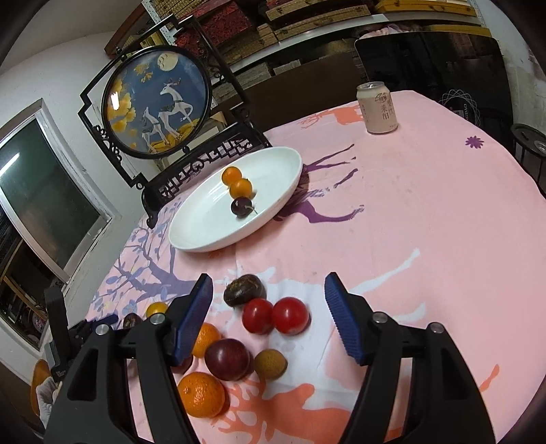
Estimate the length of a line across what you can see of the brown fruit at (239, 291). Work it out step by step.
Actual size ~ 4.0 cm
Edge pixels: (223, 297), (263, 284)
Apparent size = sqrt((263 - 223)**2 + (297 - 284)**2) = 42 px
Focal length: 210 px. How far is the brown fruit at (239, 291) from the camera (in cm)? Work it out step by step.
Depth = focal length * actual size / apparent size = 210 * 4.0 / 42 = 20.0 cm
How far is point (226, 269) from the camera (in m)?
0.26
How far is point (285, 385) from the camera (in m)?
0.13
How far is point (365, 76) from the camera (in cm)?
79.6
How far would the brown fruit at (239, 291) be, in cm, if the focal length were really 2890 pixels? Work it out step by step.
Depth = focal length * actual size / apparent size = 2890 * 4.0 / 42 = 275.2 cm
